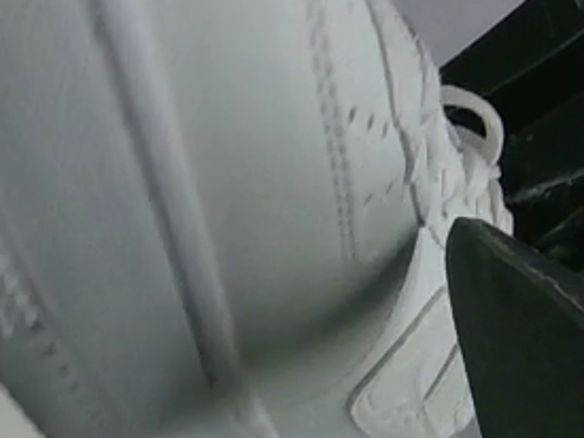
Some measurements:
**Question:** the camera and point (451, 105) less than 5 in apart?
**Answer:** No

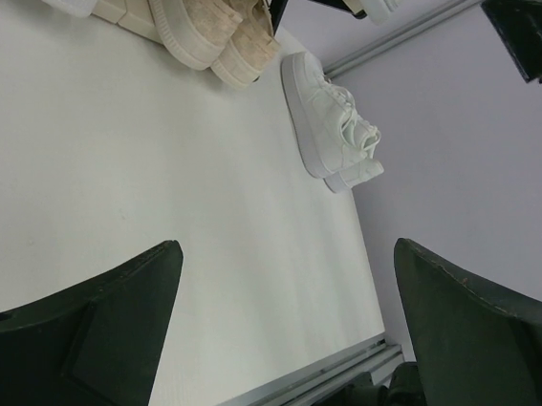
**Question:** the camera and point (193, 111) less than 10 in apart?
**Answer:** No

